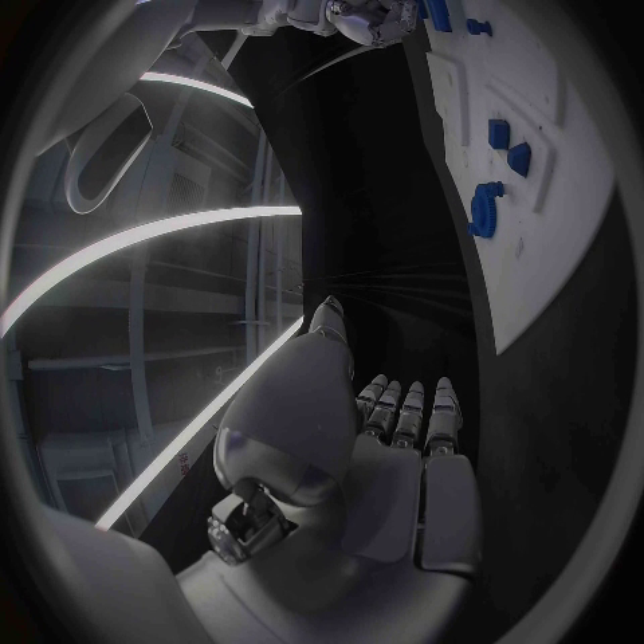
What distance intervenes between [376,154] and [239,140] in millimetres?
2348

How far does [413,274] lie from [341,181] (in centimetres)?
73.1

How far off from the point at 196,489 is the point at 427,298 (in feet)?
4.678

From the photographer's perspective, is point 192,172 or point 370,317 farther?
point 192,172

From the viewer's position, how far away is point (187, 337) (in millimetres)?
1776

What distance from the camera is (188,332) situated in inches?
70.32

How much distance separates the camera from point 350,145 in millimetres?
946

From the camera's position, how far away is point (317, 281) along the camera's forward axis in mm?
1557

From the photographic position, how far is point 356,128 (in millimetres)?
851

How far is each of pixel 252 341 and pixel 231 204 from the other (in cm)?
150.8

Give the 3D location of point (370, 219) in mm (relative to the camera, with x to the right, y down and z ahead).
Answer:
(314, -566, 1155)

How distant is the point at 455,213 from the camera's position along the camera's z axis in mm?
330

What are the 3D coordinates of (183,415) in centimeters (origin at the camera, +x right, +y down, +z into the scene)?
(-174.3, 91.0, 176.1)

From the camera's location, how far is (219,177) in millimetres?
1913

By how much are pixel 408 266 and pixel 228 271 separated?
6.903 ft

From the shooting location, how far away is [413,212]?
0.948 metres

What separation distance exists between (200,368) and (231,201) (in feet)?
5.875

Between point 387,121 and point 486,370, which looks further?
point 387,121

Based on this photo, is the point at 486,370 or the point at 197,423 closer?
the point at 486,370

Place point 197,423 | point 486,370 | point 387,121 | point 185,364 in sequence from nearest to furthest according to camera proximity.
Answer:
point 486,370
point 387,121
point 197,423
point 185,364

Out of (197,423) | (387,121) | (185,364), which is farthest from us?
(185,364)

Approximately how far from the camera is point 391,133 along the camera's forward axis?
31.37 inches

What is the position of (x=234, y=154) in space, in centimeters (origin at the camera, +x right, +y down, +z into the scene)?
(-129.2, -191.9, 201.8)
